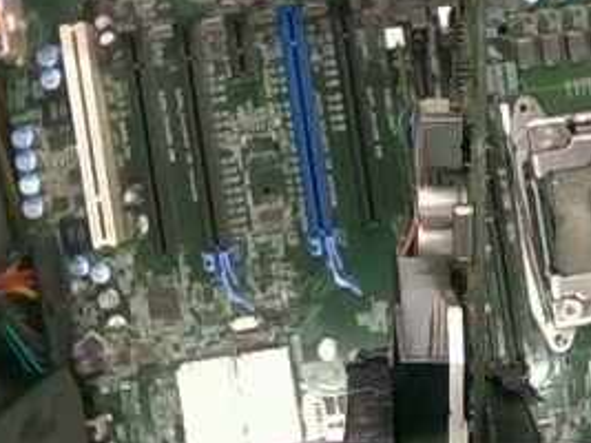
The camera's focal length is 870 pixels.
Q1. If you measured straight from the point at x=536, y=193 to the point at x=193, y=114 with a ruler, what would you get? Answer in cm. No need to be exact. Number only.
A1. 14

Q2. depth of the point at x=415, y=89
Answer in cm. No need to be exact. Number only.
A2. 34

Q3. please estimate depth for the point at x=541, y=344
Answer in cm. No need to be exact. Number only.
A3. 35

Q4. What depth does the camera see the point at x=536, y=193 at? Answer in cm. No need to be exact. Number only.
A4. 34

